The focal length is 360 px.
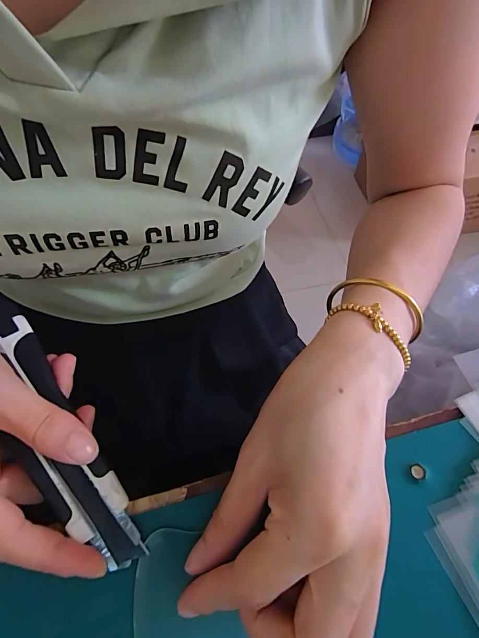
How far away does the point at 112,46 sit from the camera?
0.125m

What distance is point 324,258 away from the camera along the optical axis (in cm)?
126.6

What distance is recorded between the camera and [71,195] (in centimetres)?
15.9

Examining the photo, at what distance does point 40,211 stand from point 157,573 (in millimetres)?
176

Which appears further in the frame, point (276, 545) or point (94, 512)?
point (94, 512)

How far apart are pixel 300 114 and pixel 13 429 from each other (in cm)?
20.8

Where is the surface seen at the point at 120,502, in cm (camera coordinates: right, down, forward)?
(-5.9, 9.1, 17.5)

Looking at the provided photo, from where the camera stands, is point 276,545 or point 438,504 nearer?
point 276,545

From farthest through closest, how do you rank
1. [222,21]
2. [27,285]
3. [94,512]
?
[27,285]
[94,512]
[222,21]

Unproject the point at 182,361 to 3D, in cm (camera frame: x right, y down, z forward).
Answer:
(-4.9, 3.7, 30.8)

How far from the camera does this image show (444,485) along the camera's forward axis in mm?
188

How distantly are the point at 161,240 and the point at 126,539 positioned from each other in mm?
149

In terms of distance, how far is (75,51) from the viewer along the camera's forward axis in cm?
12.4

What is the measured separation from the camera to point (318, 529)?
12.3 cm

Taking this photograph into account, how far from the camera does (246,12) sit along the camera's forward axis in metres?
0.123

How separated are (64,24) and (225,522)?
0.200m

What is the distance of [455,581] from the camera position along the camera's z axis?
168 mm

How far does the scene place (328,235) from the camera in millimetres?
1271

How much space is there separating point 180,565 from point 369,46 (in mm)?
276

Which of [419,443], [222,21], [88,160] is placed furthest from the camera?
[419,443]

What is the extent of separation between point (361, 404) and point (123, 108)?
6.04 inches

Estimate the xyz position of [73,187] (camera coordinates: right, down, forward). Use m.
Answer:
(-0.074, -0.058, 0.158)
